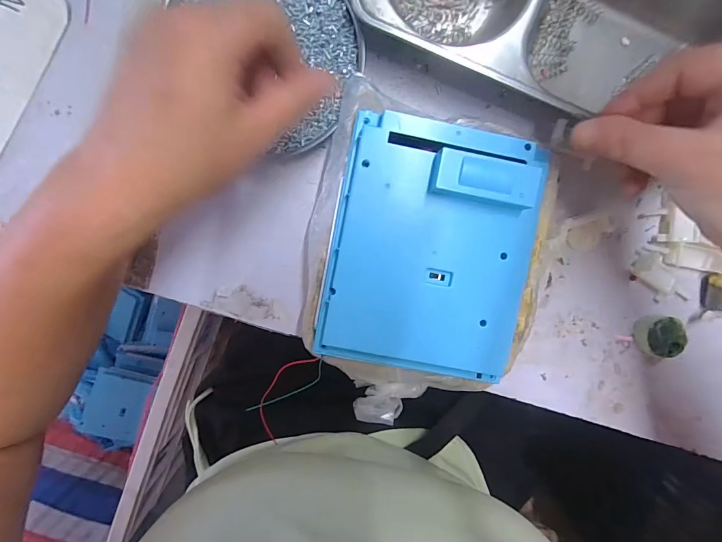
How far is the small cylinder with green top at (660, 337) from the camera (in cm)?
30.1
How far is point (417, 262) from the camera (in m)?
0.23
